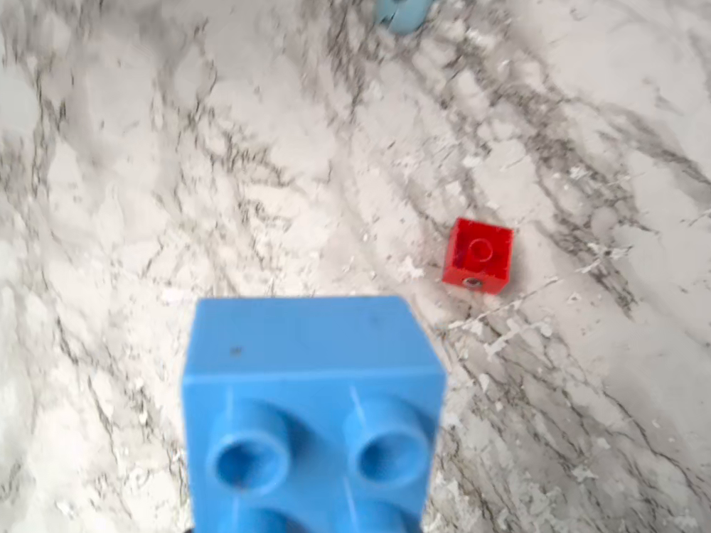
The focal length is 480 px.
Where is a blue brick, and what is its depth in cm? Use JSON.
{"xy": [312, 379], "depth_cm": 5.7}
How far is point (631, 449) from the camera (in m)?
0.252
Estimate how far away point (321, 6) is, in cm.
35.9
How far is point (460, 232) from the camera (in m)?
0.276
